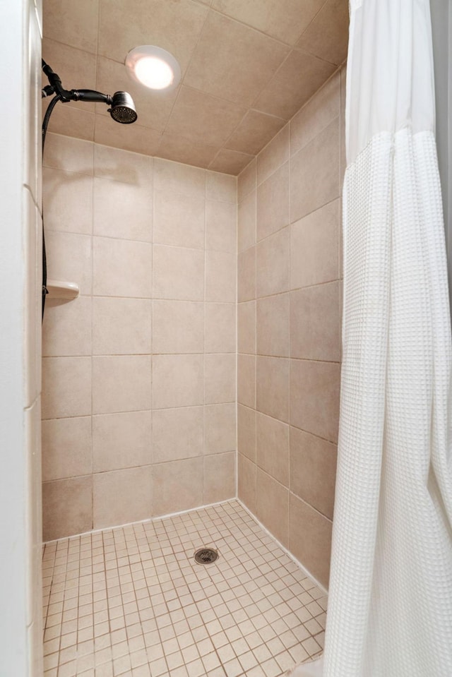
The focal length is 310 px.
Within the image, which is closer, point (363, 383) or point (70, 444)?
point (363, 383)

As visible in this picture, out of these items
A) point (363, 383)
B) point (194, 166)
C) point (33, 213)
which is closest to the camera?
point (33, 213)

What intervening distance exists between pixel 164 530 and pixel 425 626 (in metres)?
1.18

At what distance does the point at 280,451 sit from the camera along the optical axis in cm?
137

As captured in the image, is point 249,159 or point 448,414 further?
point 249,159

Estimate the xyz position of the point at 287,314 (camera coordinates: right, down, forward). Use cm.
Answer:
(27, -10, 134)

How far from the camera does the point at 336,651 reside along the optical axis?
639 millimetres

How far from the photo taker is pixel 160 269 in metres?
1.58

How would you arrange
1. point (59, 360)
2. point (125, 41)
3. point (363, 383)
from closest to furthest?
point (363, 383) → point (125, 41) → point (59, 360)

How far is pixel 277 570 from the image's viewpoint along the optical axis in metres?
1.21

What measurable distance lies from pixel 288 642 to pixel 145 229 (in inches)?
66.9

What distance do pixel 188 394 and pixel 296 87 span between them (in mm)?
1398

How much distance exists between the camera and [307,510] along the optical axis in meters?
1.20

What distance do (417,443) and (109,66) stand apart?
56.0 inches

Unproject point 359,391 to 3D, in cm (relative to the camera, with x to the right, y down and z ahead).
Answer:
(28, 11, 65)

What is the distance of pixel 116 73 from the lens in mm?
1062

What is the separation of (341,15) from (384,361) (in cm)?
100

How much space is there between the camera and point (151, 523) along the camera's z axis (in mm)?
1529

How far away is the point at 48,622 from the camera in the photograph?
3.21 ft

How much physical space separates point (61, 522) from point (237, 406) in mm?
997

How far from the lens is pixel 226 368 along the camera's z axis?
174 centimetres

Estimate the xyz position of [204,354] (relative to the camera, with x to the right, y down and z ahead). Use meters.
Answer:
(-0.12, 0.09, 1.68)
